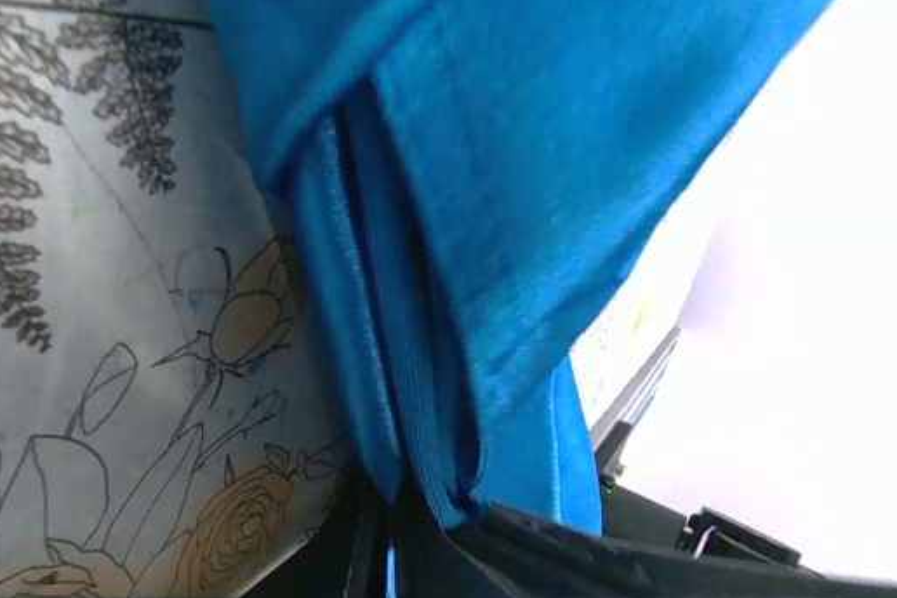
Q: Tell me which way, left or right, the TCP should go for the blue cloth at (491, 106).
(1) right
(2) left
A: (1) right
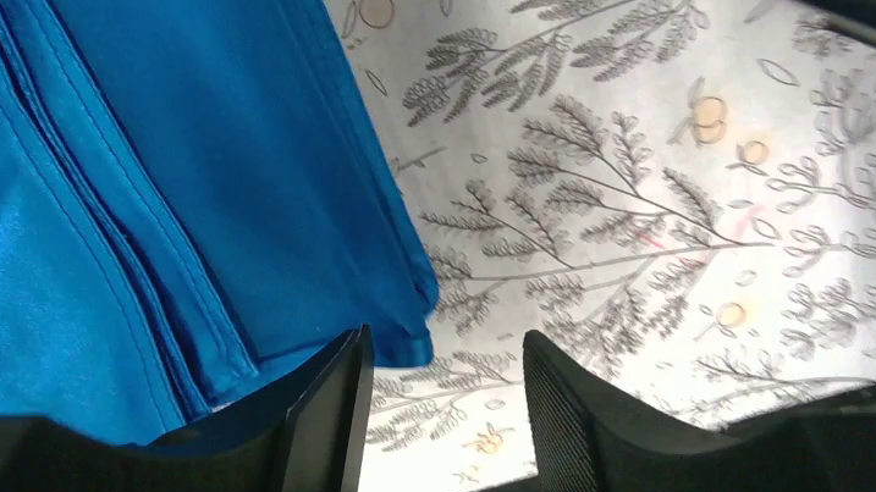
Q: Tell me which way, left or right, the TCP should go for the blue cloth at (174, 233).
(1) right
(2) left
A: (2) left
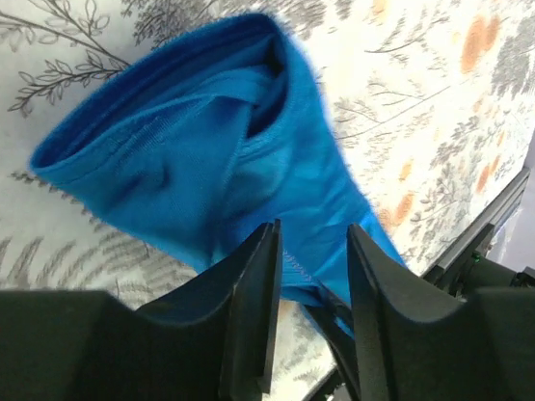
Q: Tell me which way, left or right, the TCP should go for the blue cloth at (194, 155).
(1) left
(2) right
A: (1) left
